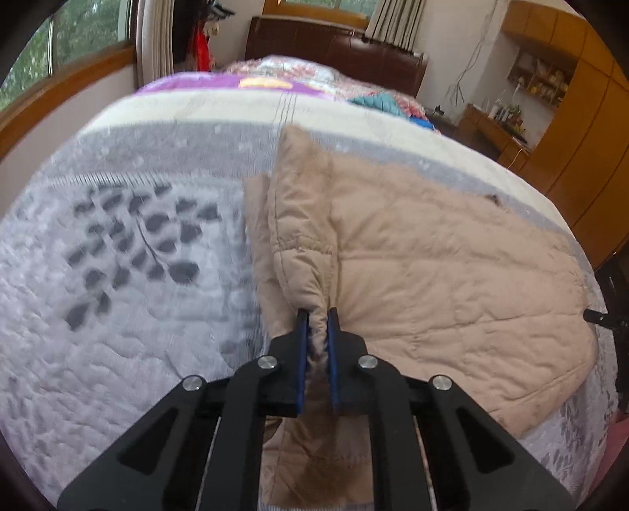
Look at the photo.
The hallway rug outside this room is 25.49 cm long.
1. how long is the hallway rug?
The hallway rug is 25.49 cm long.
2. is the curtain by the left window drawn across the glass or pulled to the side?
It's pulled to the side, leaving the glass uncovered.
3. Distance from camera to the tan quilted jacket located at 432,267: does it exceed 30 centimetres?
no
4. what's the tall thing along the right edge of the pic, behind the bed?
It's a wooden cabinet or wardrobe with orange-brown panels.
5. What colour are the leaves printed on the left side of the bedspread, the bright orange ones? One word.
Grey
